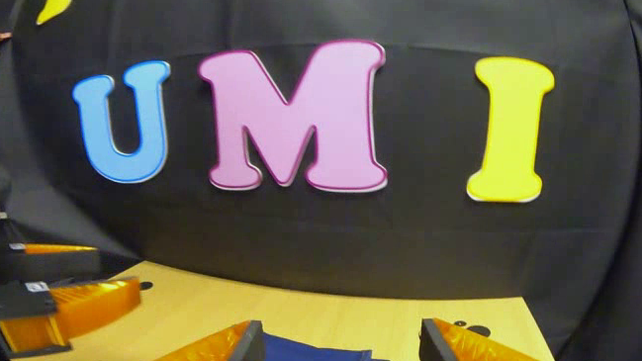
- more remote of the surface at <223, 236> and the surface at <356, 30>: the surface at <223, 236>
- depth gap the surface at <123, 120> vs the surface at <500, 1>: 22 centimeters
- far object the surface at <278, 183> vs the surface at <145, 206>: the surface at <145, 206>
